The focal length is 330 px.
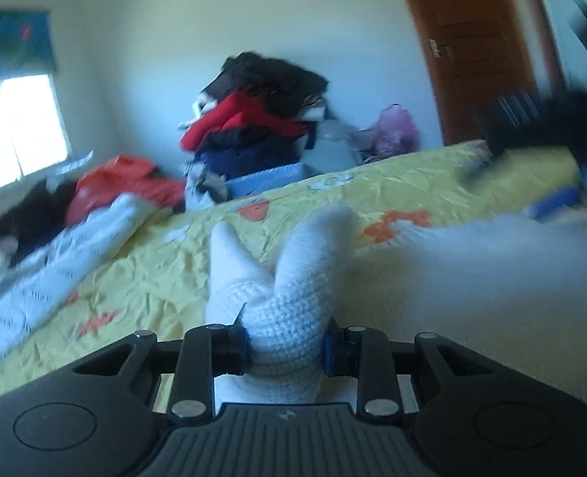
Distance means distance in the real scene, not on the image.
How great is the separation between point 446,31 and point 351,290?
2.400 metres

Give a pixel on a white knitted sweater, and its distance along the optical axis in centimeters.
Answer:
(487, 283), 24.6 centimeters

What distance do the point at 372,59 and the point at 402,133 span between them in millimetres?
628

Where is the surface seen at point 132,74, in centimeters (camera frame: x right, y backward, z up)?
(-139.3, -235.0, 143.1)

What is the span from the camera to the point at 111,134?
2535 mm

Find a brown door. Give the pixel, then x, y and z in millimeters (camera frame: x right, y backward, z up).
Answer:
[480,47], at (1378, -1815, 1391)

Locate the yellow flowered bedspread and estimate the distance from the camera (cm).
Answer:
(150,274), 48.3 cm

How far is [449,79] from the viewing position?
6.454 feet

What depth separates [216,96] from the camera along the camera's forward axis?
1848 millimetres

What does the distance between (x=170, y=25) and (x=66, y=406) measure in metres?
2.896

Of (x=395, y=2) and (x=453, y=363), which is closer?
(x=453, y=363)

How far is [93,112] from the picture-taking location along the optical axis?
2348 millimetres

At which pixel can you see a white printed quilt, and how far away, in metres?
(13,278), 0.458 metres

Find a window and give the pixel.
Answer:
[1, 134]

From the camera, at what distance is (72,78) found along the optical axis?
2097mm

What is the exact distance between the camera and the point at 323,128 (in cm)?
189.7

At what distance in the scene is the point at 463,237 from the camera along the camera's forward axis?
0.322 metres

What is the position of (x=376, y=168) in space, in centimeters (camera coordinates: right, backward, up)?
(18.4, -70.3, 15.4)

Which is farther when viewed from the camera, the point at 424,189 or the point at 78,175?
the point at 78,175

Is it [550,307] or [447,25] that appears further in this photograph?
[447,25]

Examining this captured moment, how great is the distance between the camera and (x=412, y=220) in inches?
16.61

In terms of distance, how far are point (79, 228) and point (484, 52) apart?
261.8 cm
